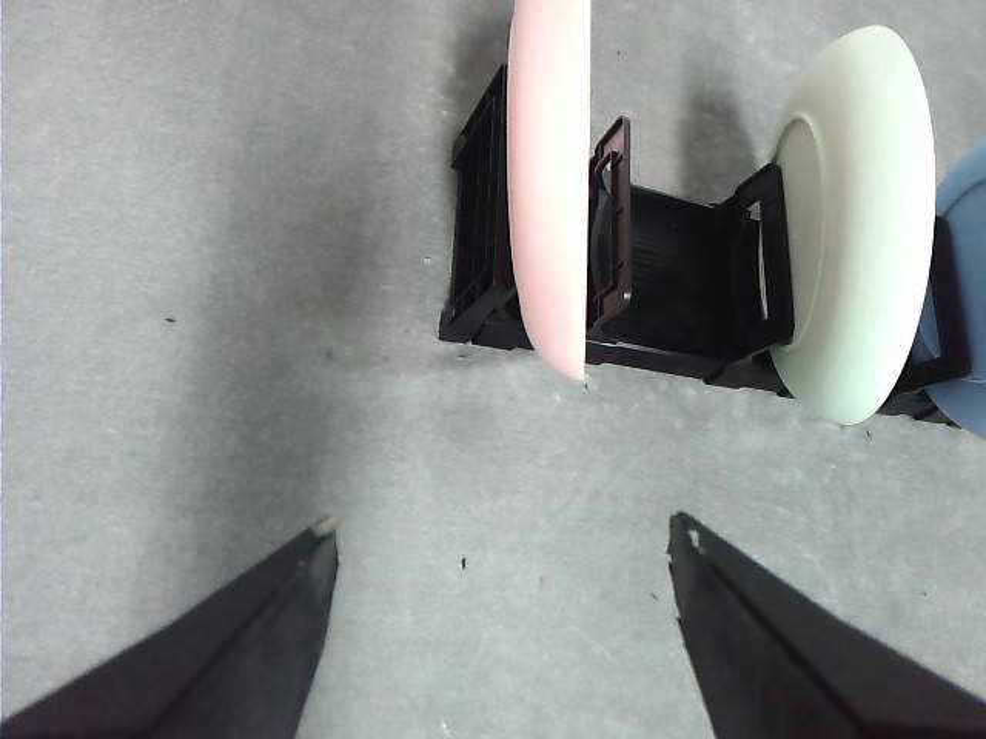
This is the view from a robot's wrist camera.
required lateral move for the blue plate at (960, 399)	right
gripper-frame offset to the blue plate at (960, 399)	27.9 cm right, then 9.7 cm down, then 29.4 cm forward
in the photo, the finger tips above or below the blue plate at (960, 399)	below
